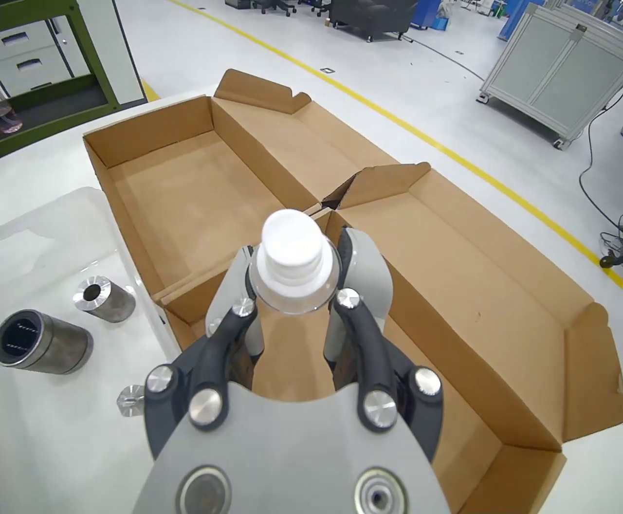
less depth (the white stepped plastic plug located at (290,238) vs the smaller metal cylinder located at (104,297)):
the white stepped plastic plug
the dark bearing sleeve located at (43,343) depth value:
19.4 centimeters
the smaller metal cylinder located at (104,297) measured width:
3.9 centimeters
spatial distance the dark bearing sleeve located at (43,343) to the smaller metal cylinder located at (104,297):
6.0 centimeters
